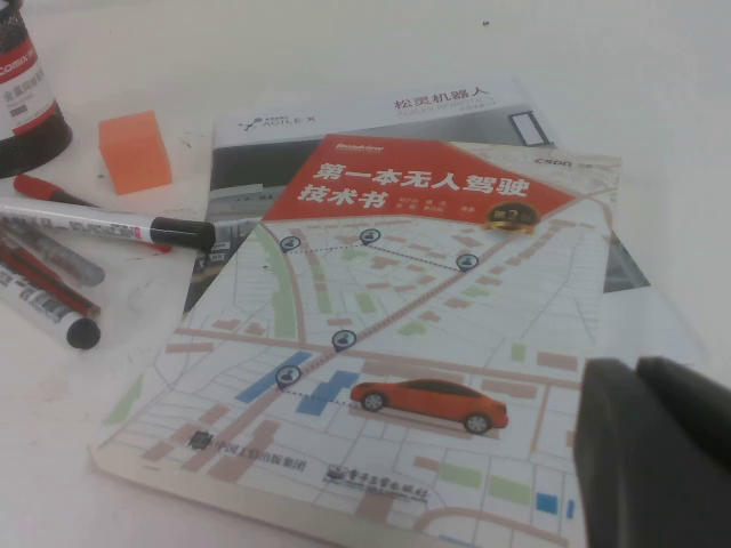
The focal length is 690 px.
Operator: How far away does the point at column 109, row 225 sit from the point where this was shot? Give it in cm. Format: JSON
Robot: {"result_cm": 39.3}
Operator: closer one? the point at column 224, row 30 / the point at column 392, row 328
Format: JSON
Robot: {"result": "point at column 392, row 328"}
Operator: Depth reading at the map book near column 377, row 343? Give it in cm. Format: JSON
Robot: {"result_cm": 29.3}
